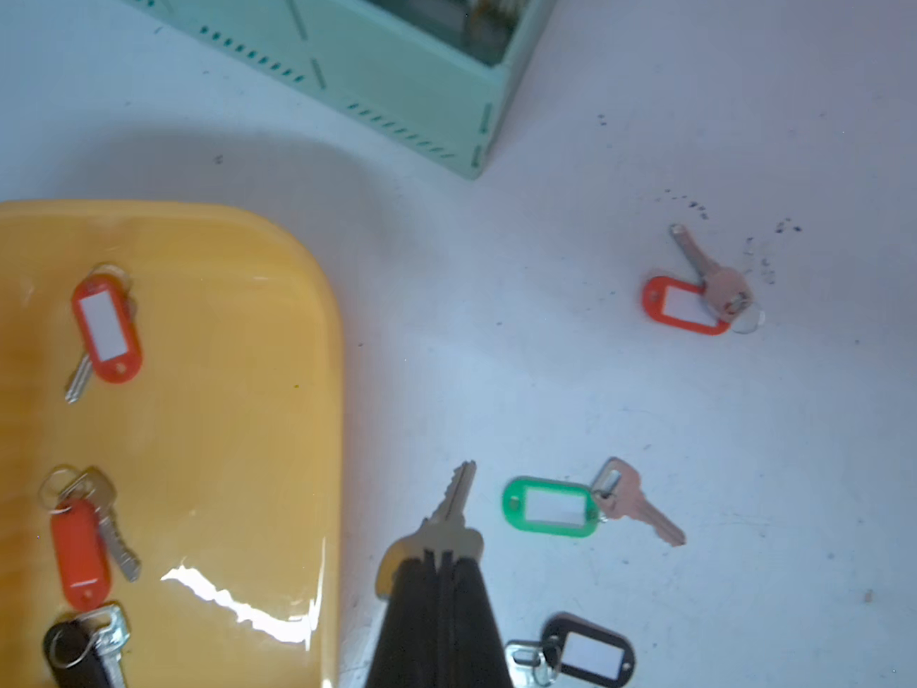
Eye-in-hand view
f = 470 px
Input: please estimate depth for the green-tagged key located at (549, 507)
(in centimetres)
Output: That's 23.5 centimetres.
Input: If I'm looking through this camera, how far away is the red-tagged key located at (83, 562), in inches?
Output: 8.7 inches.
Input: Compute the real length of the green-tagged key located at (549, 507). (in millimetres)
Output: Probably 49 millimetres.
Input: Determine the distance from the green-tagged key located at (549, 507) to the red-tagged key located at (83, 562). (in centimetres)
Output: roughly 22.2 centimetres
